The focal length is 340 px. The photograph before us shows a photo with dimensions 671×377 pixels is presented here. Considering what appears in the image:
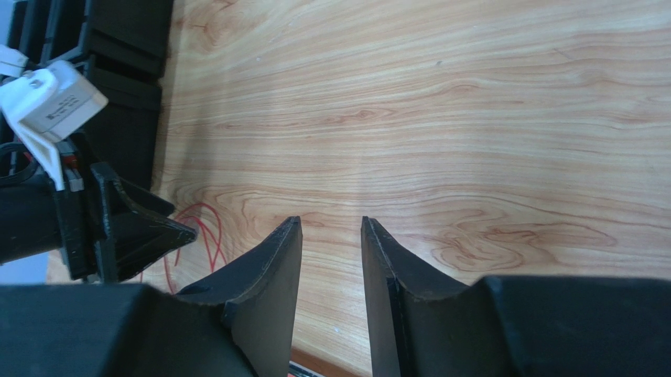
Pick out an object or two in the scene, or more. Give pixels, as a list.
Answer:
- red cable [214, 240]

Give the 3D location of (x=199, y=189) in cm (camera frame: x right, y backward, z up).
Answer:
(-13.0, -33.3, -0.2)

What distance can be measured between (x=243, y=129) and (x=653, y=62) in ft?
0.875

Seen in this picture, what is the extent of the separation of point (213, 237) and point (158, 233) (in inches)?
1.88

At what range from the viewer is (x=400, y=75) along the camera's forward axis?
21.3 cm

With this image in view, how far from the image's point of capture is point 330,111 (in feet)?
0.801

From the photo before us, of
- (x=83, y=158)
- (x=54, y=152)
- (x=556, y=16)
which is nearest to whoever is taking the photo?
(x=556, y=16)

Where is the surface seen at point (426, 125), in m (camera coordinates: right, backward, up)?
(0.057, -0.200, 0.036)

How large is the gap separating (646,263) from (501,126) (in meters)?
0.084

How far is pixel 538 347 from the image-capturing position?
0.029 meters

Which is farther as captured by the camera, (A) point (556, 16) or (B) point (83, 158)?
(B) point (83, 158)

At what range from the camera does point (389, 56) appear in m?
0.219

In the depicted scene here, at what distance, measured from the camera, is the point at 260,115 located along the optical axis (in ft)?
0.946

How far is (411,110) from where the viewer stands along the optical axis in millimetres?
207

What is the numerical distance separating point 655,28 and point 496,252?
0.389 feet

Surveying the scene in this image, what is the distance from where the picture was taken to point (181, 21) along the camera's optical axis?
0.381 meters

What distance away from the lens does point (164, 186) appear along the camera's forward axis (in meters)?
0.374

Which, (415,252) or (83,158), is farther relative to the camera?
(83,158)
